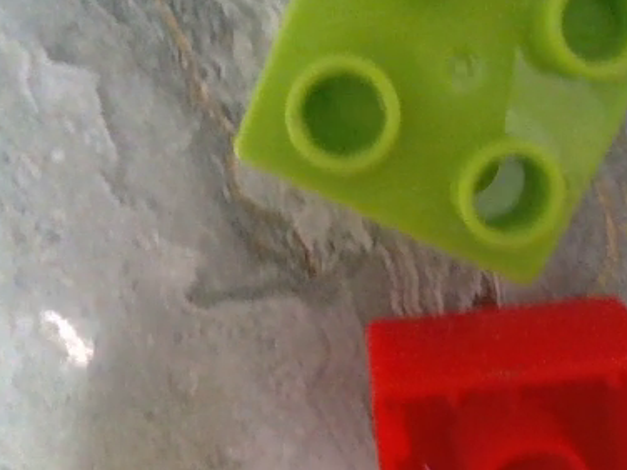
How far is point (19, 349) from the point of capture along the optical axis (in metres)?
0.087

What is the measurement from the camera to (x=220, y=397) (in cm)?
8.8

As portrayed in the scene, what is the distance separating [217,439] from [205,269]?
0.024 metres

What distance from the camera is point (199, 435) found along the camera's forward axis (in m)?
0.089

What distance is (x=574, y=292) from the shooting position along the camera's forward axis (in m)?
0.082

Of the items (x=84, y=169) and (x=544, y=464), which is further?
(x=84, y=169)

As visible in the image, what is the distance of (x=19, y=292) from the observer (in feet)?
0.279

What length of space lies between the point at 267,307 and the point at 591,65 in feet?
0.158

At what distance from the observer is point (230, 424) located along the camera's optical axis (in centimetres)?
8.9

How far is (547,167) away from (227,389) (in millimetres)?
52

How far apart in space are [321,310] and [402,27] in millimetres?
40

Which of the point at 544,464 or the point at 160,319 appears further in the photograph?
the point at 160,319

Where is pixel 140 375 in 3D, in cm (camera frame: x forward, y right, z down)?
(8.7, -2.2, 1.8)

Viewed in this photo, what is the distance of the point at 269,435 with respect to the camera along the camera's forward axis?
0.089 m

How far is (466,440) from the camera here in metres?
0.062

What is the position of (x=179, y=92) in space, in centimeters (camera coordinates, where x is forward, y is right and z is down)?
(7.9, -1.5, -1.6)

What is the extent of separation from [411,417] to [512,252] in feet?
0.062

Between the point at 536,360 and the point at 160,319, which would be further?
the point at 160,319

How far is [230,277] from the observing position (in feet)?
0.274

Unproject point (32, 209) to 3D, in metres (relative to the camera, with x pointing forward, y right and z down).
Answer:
(0.083, -0.033, -0.003)

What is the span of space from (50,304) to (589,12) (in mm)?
69
